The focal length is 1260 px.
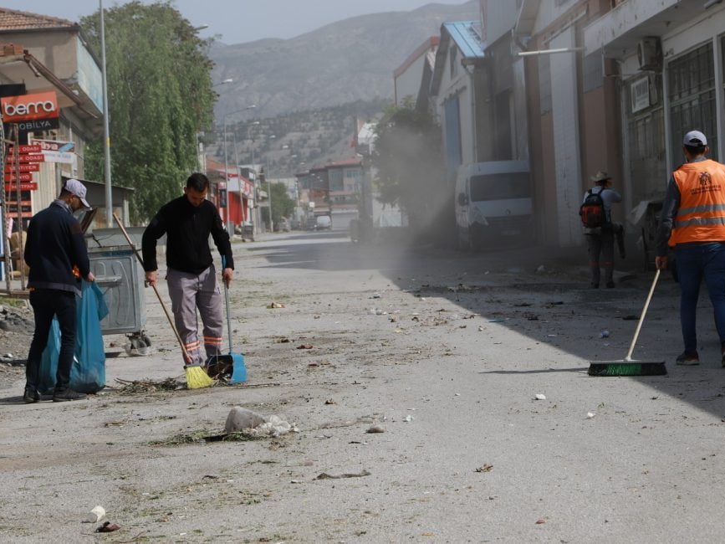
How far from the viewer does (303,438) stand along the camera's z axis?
24.8 ft

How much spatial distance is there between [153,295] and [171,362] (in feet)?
41.9

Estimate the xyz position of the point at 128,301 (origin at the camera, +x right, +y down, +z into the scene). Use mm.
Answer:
(-2583, 328, 13920)

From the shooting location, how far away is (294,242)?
78135 millimetres

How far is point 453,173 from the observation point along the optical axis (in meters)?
57.0

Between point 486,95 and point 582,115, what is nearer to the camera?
point 582,115

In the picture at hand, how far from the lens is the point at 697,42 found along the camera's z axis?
24625 mm

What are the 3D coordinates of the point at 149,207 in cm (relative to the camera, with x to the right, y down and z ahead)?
(-839, -255, 4964)

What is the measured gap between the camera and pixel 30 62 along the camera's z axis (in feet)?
114

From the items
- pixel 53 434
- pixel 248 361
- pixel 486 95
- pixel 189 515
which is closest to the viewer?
pixel 189 515

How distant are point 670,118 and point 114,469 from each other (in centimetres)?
2179

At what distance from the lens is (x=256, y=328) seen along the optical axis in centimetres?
1663

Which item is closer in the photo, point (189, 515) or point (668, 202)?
point (189, 515)

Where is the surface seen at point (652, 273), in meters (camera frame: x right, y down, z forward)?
(5.34, 0.02, 23.21)

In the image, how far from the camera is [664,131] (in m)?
27.0

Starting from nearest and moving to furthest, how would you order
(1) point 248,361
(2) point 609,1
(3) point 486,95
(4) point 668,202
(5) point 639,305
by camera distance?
(4) point 668,202
(1) point 248,361
(5) point 639,305
(2) point 609,1
(3) point 486,95

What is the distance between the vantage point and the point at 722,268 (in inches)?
409

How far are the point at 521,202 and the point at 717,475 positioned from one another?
3260 centimetres

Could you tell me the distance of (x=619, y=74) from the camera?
30579 mm

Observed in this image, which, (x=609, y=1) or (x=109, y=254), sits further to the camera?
(x=609, y=1)

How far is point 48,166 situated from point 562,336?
103ft

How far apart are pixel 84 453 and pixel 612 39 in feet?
73.0

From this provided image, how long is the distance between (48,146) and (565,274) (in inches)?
464
